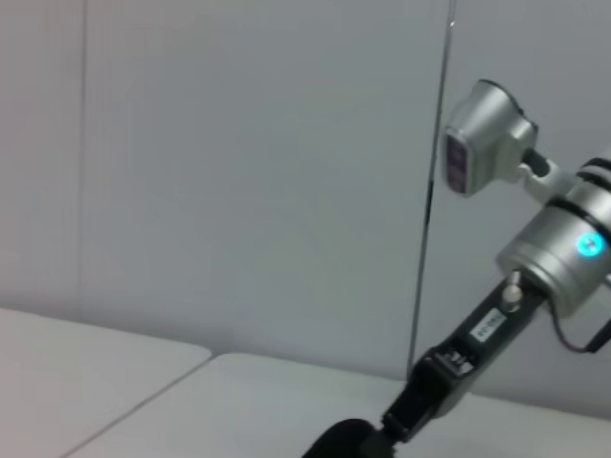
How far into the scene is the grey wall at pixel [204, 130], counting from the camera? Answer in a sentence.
The depth of the grey wall at pixel [204, 130] is 82.8 centimetres.
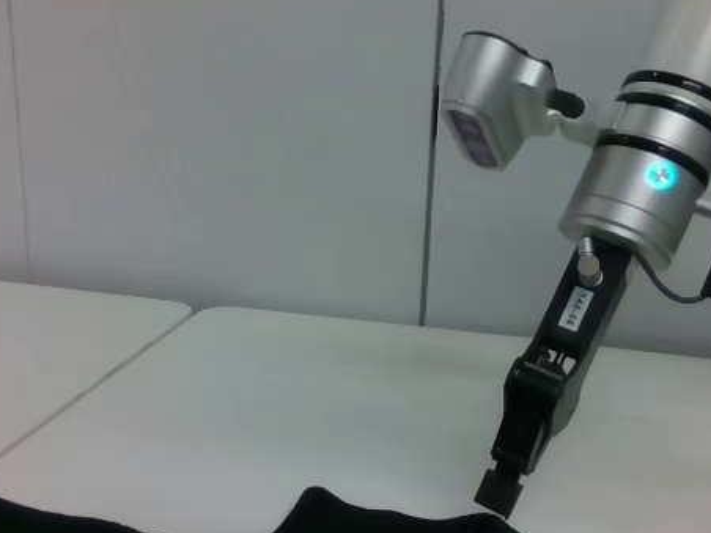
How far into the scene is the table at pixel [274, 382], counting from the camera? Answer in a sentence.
The depth of the table at pixel [274, 382] is 67.5 centimetres.
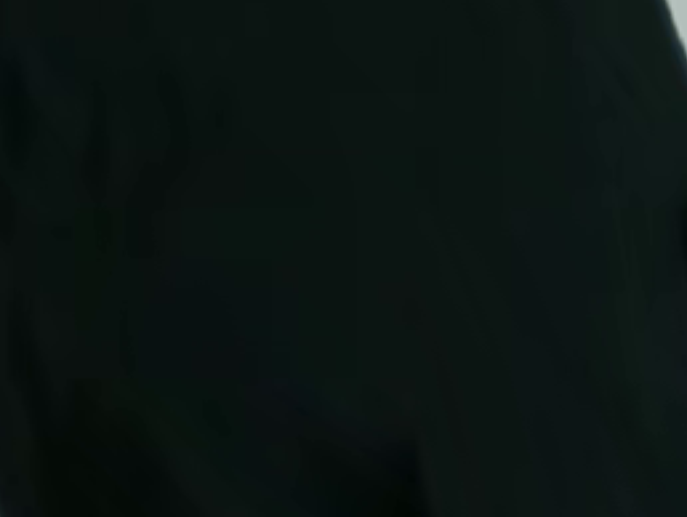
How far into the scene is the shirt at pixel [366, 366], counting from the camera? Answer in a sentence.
The depth of the shirt at pixel [366, 366] is 35.2 centimetres.
